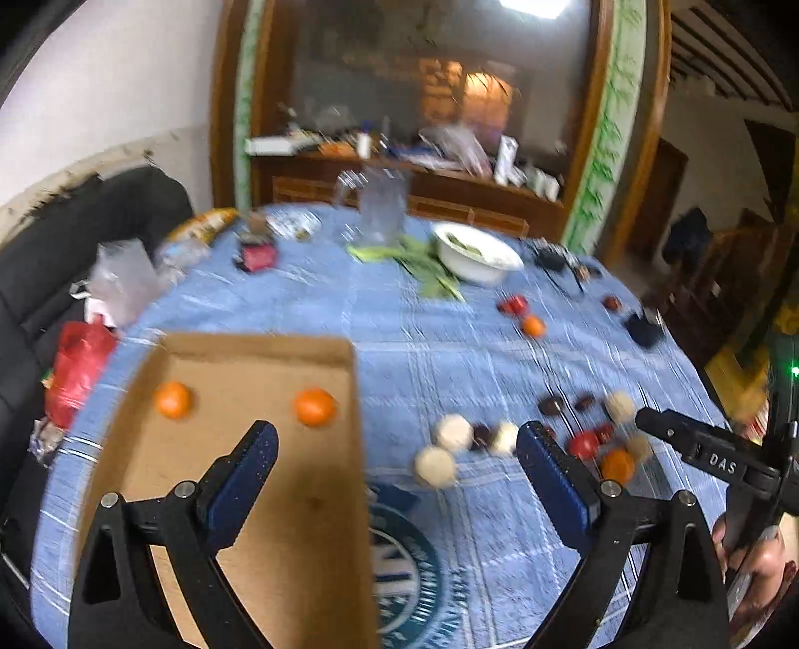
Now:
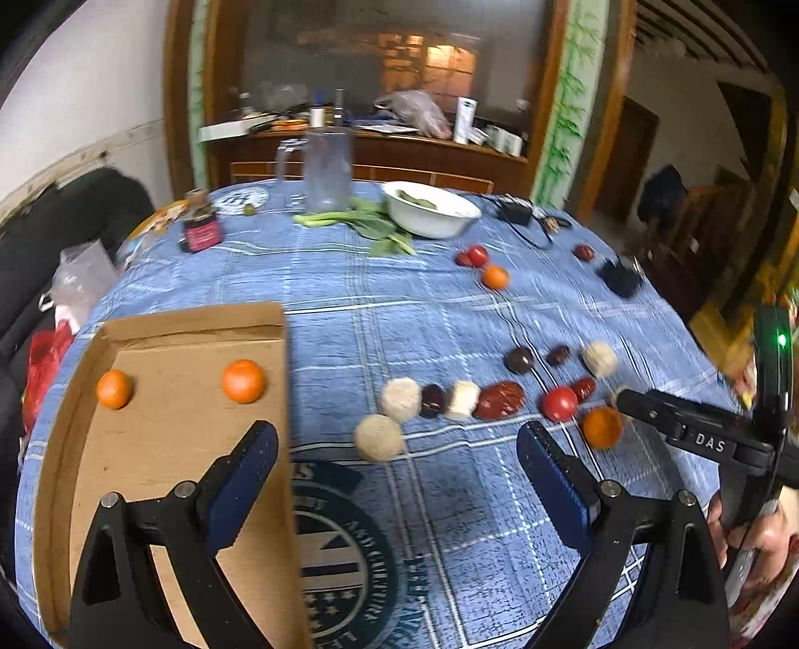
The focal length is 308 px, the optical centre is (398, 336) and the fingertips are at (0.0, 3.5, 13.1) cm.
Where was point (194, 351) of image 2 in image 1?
[258, 373]
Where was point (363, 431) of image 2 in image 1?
[420, 460]
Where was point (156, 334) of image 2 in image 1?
[219, 351]
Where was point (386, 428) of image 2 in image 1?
[440, 459]
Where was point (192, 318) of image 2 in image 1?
[259, 342]
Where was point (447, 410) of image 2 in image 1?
[491, 447]
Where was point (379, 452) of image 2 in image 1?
[433, 479]
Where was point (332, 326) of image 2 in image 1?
[390, 362]
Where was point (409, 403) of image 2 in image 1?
[461, 438]
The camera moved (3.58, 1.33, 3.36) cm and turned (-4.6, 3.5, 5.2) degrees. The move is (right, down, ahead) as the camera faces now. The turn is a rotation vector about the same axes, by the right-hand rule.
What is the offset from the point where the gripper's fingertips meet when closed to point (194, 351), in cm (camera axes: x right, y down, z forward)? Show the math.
Match in image 1: (258, 373)
Lens distortion: too large to triangulate
Depth ~ 23.5 cm
Right of the camera ~ -18.6 cm
Down from the camera ~ 1.4 cm
Offset = (right, down, depth) - fingertips = (-18.6, 1.4, 23.5) - (0.0, 3.5, 13.1) = (-18.6, -2.1, 10.4) cm
Is that point where the fingertips would close? no
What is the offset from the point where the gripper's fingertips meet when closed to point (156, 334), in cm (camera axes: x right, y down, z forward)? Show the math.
Match in image 1: (219, 351)
Lens distortion: too large to triangulate
Depth ~ 22.2 cm
Right of the camera ~ -22.6 cm
Down from the camera ~ -0.2 cm
Offset = (right, down, depth) - fingertips = (-22.6, -0.2, 22.2) - (0.0, 3.5, 13.1) = (-22.6, -3.7, 9.1) cm
Is that point where the fingertips would close? no
